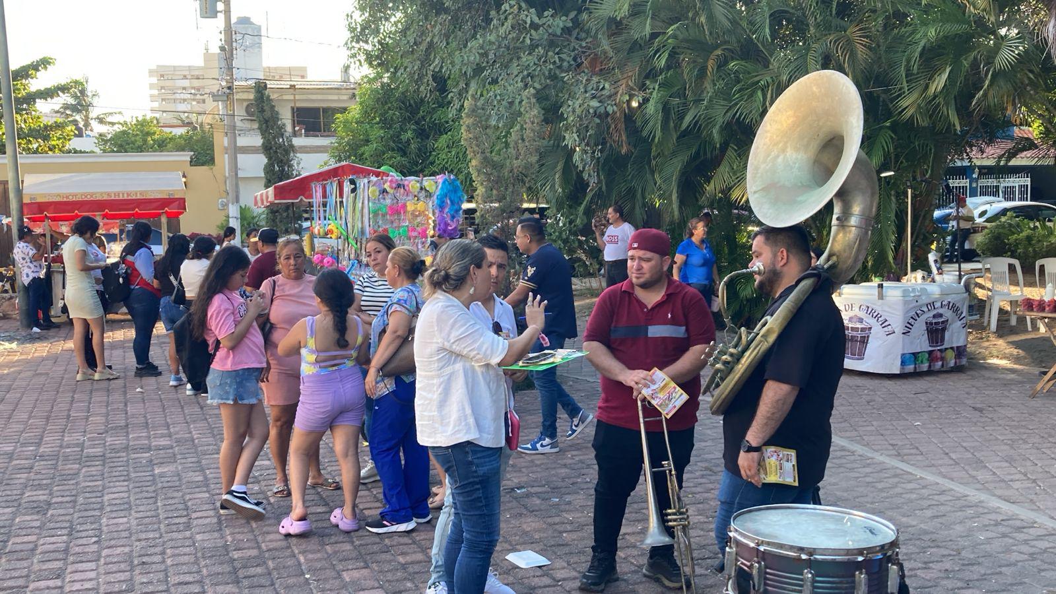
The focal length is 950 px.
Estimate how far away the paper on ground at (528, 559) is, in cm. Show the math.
Endpoints: (505, 557), (550, 562)
True size ~ 24.4 cm
Size in the image = sqrt((550 - 505)**2 + (562 - 557)**2) = 45 px
Distance from the camera = focal length * true size / size in the image = 950 * 24.4 / 45 = 515.1 cm
